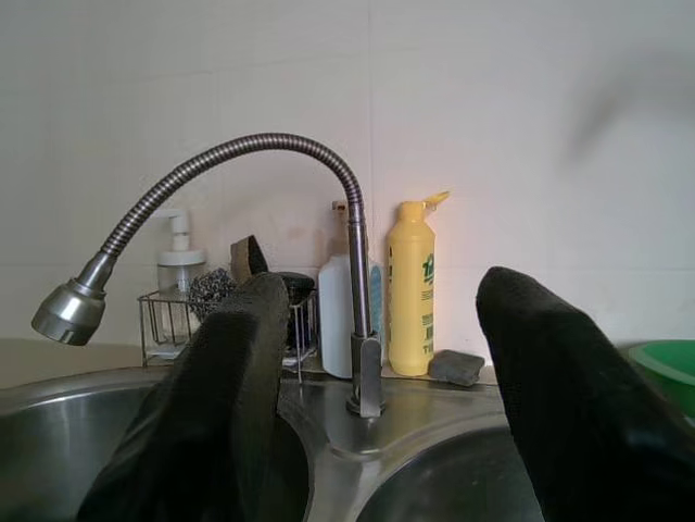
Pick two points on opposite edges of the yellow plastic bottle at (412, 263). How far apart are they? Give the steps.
Physical size ≈ 18.5 cm
Opposite edges: (402, 374), (419, 201)
Apparent size = √((419 - 402)² + (374 - 201)²) = 174 px
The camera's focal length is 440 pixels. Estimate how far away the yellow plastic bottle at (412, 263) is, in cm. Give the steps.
Distance from the camera = focal length × physical size / apparent size = 440 × 18.5 / 174 = 46.8 cm
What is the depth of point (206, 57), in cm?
53.6
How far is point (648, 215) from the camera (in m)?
0.440
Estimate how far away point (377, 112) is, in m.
0.494
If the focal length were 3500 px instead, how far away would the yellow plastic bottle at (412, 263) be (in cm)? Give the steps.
Distance from the camera = focal length × physical size / apparent size = 3500 × 18.5 / 174 = 372.1 cm
